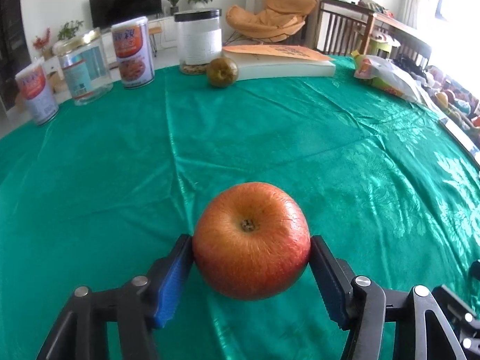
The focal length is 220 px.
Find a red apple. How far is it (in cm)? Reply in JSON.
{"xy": [251, 240], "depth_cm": 9.0}
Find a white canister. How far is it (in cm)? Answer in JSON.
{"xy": [199, 32], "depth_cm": 28.3}
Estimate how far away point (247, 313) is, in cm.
12.1
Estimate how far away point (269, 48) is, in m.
0.37
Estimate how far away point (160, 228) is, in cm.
15.6
